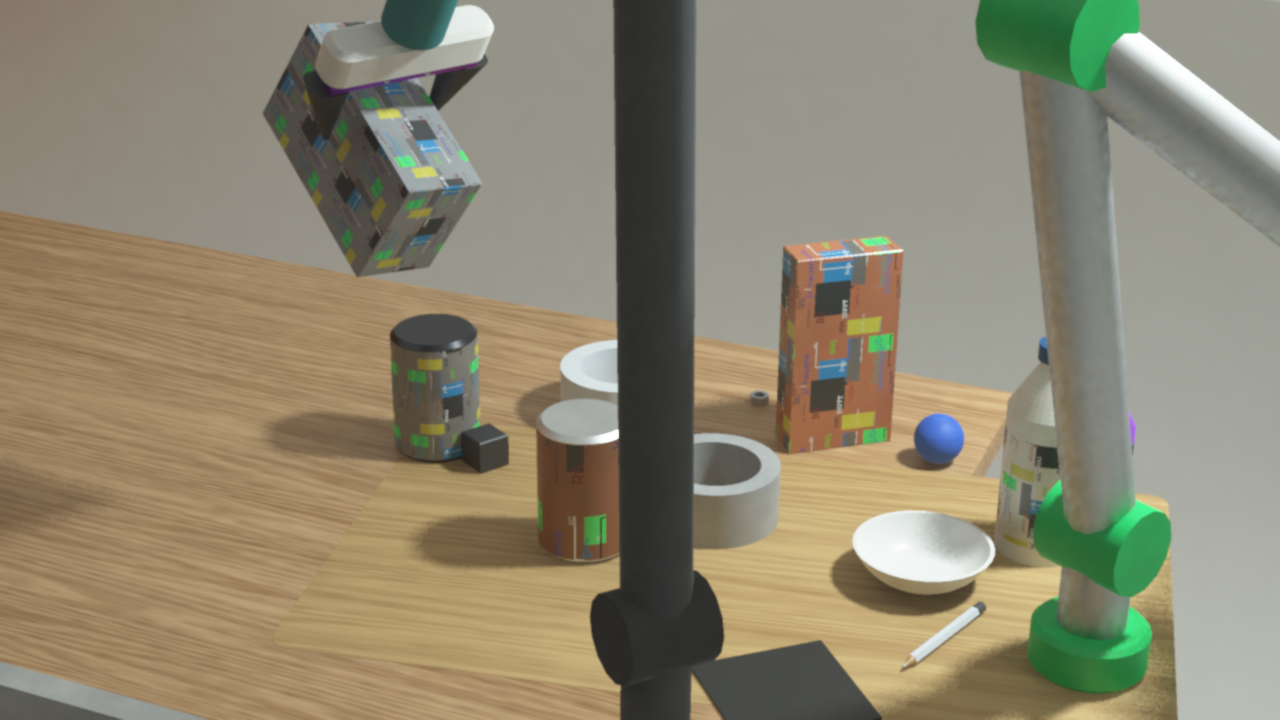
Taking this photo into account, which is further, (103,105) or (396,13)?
(103,105)

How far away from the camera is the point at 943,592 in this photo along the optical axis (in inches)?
58.96

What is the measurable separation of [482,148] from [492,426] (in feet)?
9.090

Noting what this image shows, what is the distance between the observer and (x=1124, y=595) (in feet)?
4.469

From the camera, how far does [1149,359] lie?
3.423 m

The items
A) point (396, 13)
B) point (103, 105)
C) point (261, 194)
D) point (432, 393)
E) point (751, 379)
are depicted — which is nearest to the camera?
point (396, 13)

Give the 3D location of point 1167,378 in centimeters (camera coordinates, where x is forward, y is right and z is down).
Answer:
(335.4, 88.5, 3.1)

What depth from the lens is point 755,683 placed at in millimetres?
1398

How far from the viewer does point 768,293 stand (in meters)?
3.673

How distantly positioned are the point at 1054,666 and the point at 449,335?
576 mm

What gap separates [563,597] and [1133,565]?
1.381 ft

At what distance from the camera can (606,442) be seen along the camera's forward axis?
150.5 cm

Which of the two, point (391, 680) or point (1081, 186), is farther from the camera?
point (391, 680)

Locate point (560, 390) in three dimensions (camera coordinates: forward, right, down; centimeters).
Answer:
(183.1, -7.3, 2.8)

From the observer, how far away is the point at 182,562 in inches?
60.85

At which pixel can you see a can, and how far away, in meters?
[434,385], 1.664 meters

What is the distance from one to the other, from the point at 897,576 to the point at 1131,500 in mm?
204

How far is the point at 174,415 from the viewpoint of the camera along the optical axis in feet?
5.831

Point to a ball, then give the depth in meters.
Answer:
(938, 438), 1.680 meters
